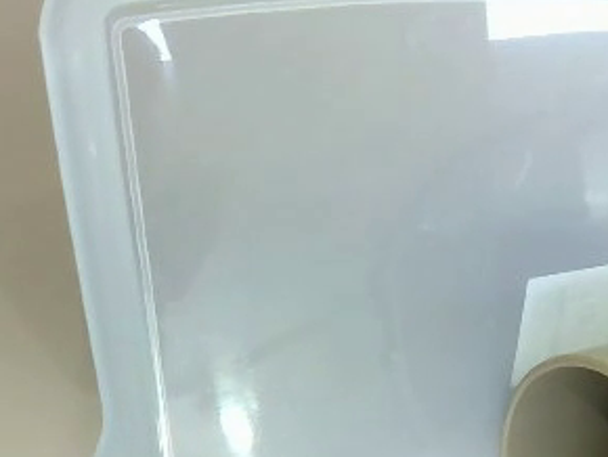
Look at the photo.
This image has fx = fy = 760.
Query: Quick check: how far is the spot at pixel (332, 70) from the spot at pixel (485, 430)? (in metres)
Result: The spot at pixel (332, 70) and the spot at pixel (485, 430) sit about 0.129 meters from each other.
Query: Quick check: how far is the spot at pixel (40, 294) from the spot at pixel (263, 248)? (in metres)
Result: The spot at pixel (40, 294) and the spot at pixel (263, 248) sit about 0.084 meters from each other.
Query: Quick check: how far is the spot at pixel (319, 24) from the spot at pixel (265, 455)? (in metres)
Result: The spot at pixel (319, 24) and the spot at pixel (265, 455) sit about 0.122 meters from each other.
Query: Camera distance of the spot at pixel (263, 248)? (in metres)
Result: The spot at pixel (263, 248) appears at a camera distance of 0.188 meters.
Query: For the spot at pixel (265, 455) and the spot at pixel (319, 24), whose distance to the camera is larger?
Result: Between the spot at pixel (265, 455) and the spot at pixel (319, 24), the one lying at greater depth is the spot at pixel (265, 455).
